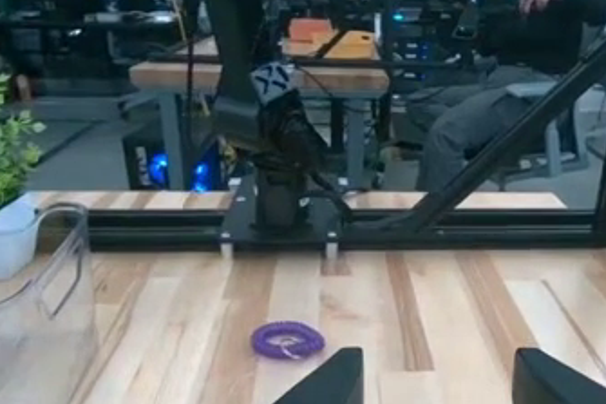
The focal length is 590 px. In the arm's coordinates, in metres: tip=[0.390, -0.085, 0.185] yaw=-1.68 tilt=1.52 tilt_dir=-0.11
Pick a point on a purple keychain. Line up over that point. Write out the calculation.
Purple keychain: pixel (290, 341)
Where the gripper would land: below the image
Gap right in the image ≈ -0.091 m
Gap up in the image ≈ 0.315 m
Image right, in the arm's axes = (cos(yaw), sin(yaw)) = (cos(-1.68), sin(-1.68)) = (-0.109, -0.994)
Image up, in the arm's axes = (-sin(yaw), cos(yaw)) = (0.994, -0.109)
Move = gap right × image right + gap up × image up = -0.091 × (-0.109, -0.994) + 0.315 × (0.994, -0.109) = (0.323, 0.056) m
Target = tip + move = (0.390, -0.085) + (0.323, 0.056) = (0.713, -0.029) m
Distance to move = √(0.323² + 0.056²) = 0.328 m
Lined up before the move (within 0.02 m)? 0.328 ≥ 0.02, so no
